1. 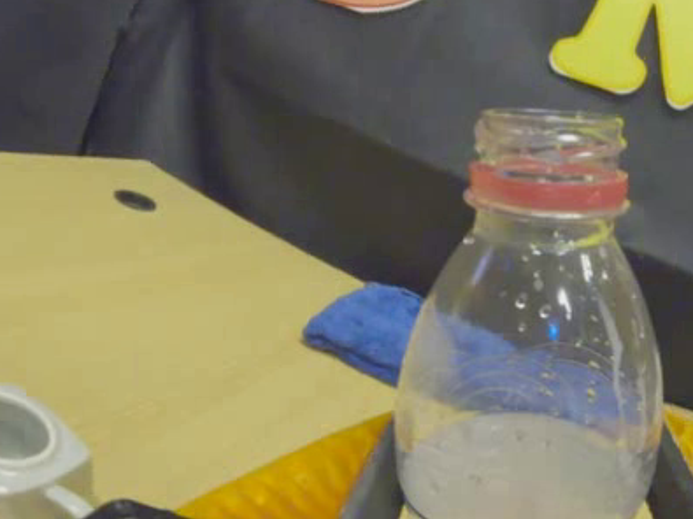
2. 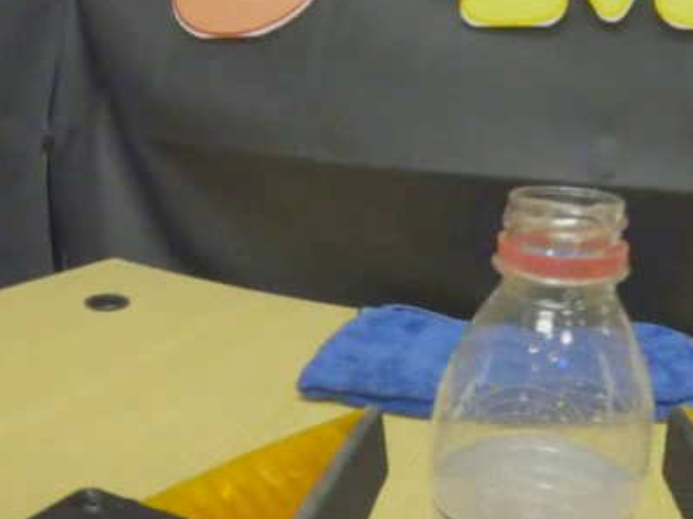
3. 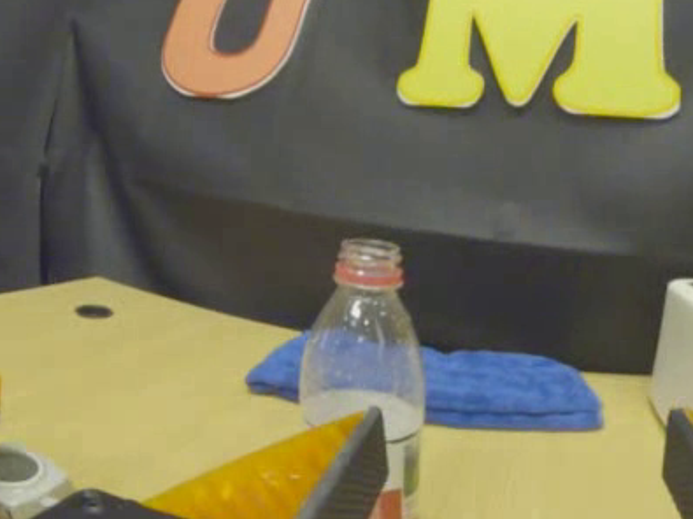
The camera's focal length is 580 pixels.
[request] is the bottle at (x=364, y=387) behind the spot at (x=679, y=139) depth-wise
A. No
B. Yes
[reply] A.
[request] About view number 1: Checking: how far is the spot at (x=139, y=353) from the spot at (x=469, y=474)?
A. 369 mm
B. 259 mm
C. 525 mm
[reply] A.
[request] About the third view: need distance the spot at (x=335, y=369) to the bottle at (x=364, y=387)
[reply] 17 mm
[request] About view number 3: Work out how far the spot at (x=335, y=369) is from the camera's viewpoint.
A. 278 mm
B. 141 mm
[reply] A.
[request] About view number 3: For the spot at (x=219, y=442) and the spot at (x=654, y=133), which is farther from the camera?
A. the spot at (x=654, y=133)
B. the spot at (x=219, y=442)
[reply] A.
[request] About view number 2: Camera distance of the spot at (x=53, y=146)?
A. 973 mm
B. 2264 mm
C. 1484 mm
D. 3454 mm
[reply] A.
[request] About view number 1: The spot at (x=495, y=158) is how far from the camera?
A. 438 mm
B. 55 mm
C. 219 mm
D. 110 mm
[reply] D.
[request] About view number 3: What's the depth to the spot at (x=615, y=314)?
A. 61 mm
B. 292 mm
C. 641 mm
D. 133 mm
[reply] C.
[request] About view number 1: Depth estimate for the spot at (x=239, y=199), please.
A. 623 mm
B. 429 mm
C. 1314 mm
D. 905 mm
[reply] D.
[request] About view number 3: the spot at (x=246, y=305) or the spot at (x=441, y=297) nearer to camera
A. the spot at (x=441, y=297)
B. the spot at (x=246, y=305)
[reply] A.
